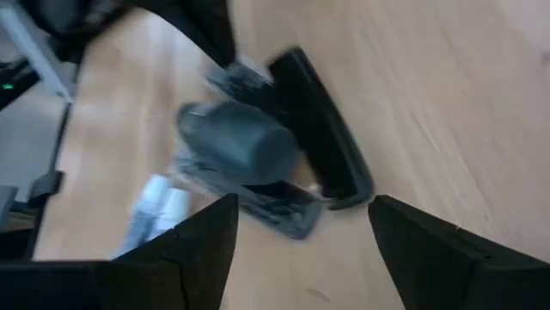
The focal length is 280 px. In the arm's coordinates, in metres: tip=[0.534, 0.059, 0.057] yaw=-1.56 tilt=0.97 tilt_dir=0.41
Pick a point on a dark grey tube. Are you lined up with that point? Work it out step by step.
Dark grey tube: at (245, 148)
Spot straight below the gripper: (342, 232)
Gap right in the image ≈ -0.035 m
Gap up in the image ≈ 0.037 m
Image right, in the arm's axes = (cos(yaw), sin(yaw)) = (cos(-1.56), sin(-1.56)) = (0.011, -1.000)
Image up, in the arm's axes = (-sin(yaw), cos(yaw)) = (1.000, 0.011)
Move = gap right × image right + gap up × image up = -0.035 × (0.011, -1.000) + 0.037 × (1.000, 0.011) = (0.037, 0.035) m
New position = tip + move = (0.534, 0.059) + (0.037, 0.035) = (0.571, 0.094) m
Length of the move = √(0.037² + 0.035²) = 0.051 m
Lined up (within 0.02 m)? 0.051 ≥ 0.02, so no
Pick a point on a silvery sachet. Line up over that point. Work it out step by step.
Silvery sachet: at (257, 200)
Spot straight below the gripper: (342, 232)
Gap right in the image ≈ -0.049 m
Gap up in the image ≈ 0.024 m
Image right, in the arm's axes = (cos(yaw), sin(yaw)) = (cos(-1.56), sin(-1.56)) = (0.011, -1.000)
Image up, in the arm's axes = (-sin(yaw), cos(yaw)) = (1.000, 0.011)
Move = gap right × image right + gap up × image up = -0.049 × (0.011, -1.000) + 0.024 × (1.000, 0.011) = (0.023, 0.049) m
New position = tip + move = (0.534, 0.059) + (0.023, 0.049) = (0.557, 0.108) m
Length of the move = √(0.023² + 0.049²) = 0.054 m
Already lined up (within 0.02 m)? 0.054 ≥ 0.02, so no
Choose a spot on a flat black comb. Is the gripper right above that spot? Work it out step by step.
Flat black comb: at (320, 129)
Spot straight below the gripper: (342, 232)
Gap right in the image ≈ -0.003 m
Gap up in the image ≈ 0.058 m
Image right, in the arm's axes = (cos(yaw), sin(yaw)) = (cos(-1.56), sin(-1.56)) = (0.011, -1.000)
Image up, in the arm's axes = (-sin(yaw), cos(yaw)) = (1.000, 0.011)
Move = gap right × image right + gap up × image up = -0.003 × (0.011, -1.000) + 0.058 × (1.000, 0.011) = (0.058, 0.004) m
New position = tip + move = (0.534, 0.059) + (0.058, 0.004) = (0.592, 0.063) m
Length of the move = √(0.058² + 0.004²) = 0.058 m
Lined up (within 0.02 m)? 0.058 ≥ 0.02, so no
